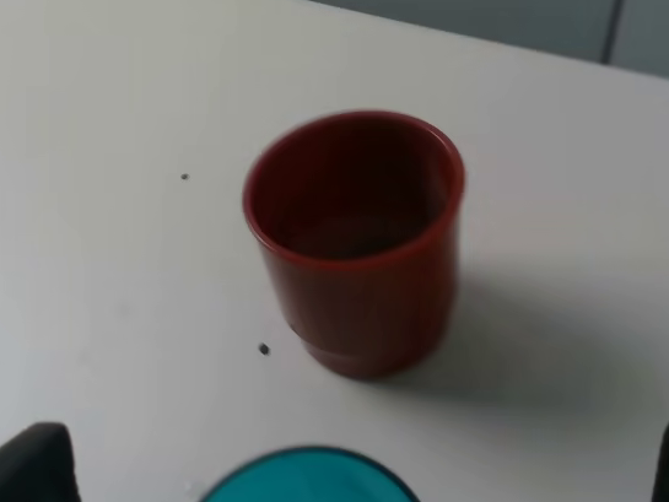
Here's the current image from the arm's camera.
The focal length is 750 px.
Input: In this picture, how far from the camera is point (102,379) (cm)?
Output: 34.9 centimeters
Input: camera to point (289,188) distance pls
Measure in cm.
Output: 30.7 centimeters
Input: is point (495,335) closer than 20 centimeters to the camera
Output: No
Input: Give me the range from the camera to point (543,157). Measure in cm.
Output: 39.6 centimeters
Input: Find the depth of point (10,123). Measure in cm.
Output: 45.7 centimeters
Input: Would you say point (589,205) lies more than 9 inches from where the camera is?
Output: Yes
